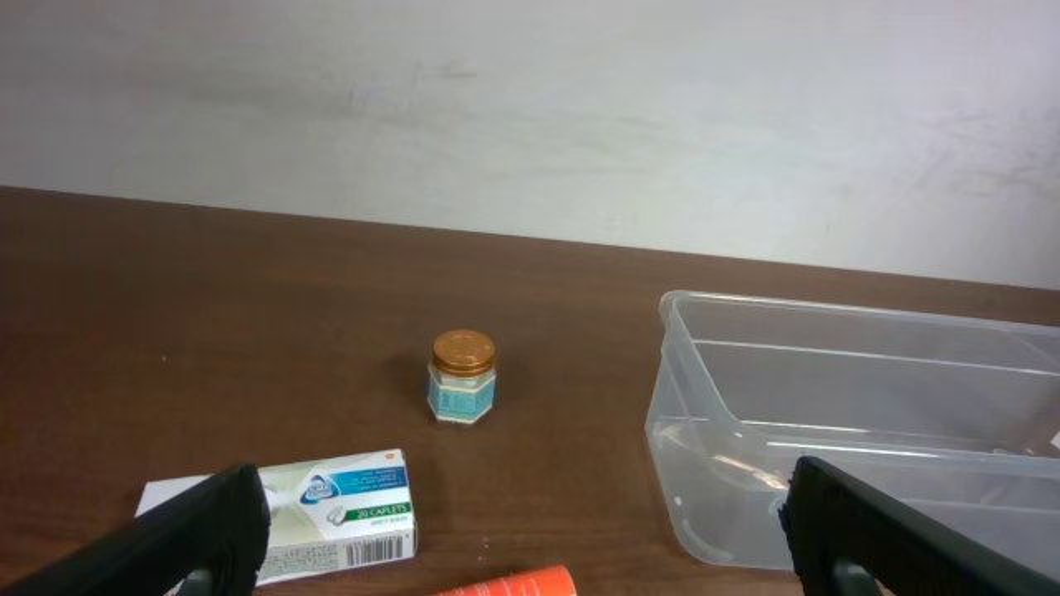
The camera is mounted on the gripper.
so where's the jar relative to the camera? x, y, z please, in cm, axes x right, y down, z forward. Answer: [-4.1, 3.4, 33.6]
